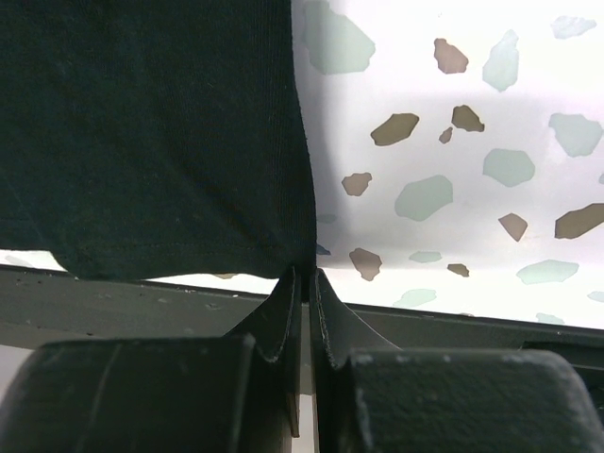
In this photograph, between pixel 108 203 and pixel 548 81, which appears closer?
pixel 548 81

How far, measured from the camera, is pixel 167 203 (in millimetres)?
140

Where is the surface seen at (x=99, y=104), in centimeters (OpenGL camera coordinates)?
(-6.6, 4.0, -11.5)

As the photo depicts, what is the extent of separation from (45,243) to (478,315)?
201 mm

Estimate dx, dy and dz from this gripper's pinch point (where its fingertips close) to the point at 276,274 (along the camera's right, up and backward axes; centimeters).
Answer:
(-1.3, 0.0, -1.0)

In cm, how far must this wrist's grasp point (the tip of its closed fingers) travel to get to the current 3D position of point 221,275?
4.8

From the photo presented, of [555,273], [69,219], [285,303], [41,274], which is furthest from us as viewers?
[41,274]

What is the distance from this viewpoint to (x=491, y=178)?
0.111 m

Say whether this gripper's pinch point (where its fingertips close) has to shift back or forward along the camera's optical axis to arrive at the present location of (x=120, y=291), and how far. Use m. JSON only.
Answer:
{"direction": "forward", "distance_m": 0.053}

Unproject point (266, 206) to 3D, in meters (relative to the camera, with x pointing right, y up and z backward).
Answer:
(-0.015, 0.009, -0.132)

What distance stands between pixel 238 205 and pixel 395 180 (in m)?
0.056

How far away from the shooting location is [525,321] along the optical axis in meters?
0.161

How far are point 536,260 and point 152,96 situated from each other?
14.0 centimetres

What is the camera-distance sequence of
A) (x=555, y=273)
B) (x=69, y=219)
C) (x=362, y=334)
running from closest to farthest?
(x=362, y=334) < (x=555, y=273) < (x=69, y=219)

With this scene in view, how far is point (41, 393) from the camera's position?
1.23 inches

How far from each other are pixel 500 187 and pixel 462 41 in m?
0.047

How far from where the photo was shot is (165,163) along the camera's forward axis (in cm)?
12.7

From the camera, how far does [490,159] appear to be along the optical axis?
106 millimetres

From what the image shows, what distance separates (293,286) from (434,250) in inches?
2.20

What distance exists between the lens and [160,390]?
31mm

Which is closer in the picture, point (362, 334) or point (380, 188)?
point (362, 334)

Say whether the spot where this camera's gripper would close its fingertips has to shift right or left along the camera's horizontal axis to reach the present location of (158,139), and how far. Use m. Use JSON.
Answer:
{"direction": "left", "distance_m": 0.048}

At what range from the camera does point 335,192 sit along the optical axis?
4.96 inches

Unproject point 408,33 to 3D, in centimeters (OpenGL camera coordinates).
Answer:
(2.3, 4.6, -8.6)

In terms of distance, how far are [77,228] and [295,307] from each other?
0.115m

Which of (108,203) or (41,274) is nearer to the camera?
(108,203)

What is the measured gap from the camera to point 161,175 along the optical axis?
13.1cm
